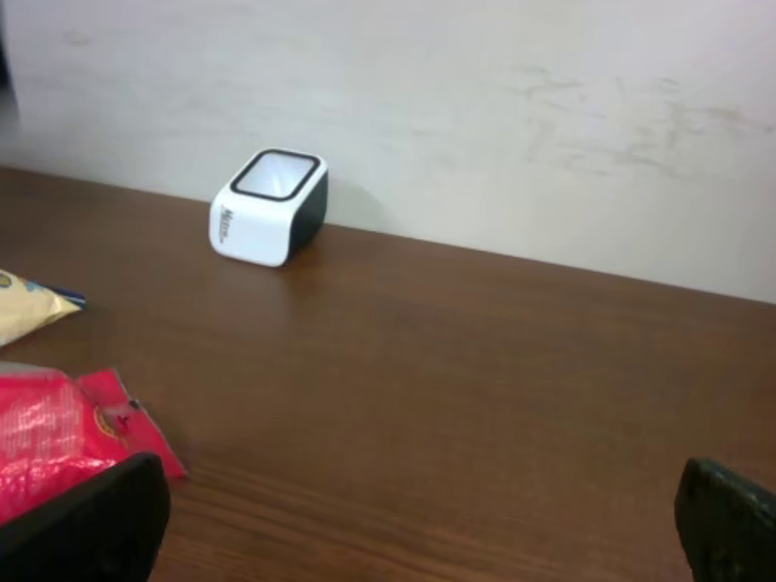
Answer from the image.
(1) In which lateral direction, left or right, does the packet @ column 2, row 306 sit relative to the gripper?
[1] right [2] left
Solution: 2
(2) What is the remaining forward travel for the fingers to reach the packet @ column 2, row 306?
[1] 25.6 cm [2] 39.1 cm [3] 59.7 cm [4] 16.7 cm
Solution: 1
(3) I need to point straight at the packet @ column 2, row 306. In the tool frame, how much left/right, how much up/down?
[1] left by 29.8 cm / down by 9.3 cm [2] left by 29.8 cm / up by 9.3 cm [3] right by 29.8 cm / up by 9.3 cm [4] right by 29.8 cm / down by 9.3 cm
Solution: 1
